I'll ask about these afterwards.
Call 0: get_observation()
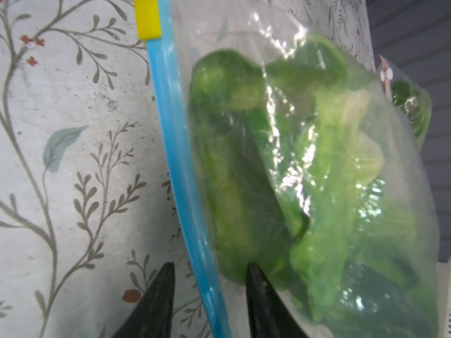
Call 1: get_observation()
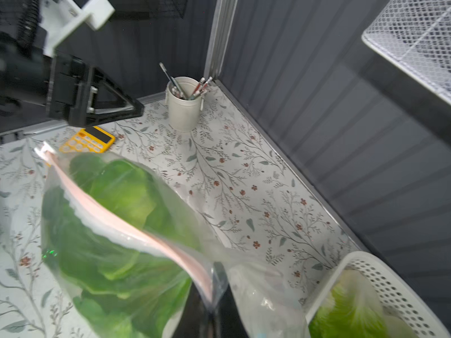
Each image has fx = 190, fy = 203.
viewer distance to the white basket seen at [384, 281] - 42 centimeters
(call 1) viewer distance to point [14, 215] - 35 centimeters
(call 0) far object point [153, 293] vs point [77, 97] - Point [77, 97]
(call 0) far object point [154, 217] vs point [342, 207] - Point [154, 217]
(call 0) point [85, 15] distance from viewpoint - 10 centimeters
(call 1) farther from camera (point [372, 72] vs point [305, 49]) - Point [305, 49]
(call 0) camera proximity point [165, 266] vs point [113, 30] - Point [165, 266]
